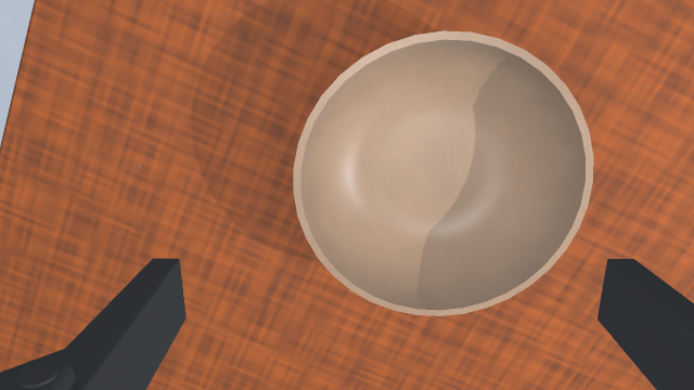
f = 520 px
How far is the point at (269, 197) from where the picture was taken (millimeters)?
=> 246 millimeters
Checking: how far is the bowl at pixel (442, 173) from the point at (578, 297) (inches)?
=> 3.8 inches
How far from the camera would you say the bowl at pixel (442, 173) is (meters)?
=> 0.236 meters
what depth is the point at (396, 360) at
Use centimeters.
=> 27.4 centimeters
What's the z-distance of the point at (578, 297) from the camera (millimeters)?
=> 259 millimeters
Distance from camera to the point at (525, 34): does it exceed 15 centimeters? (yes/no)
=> yes
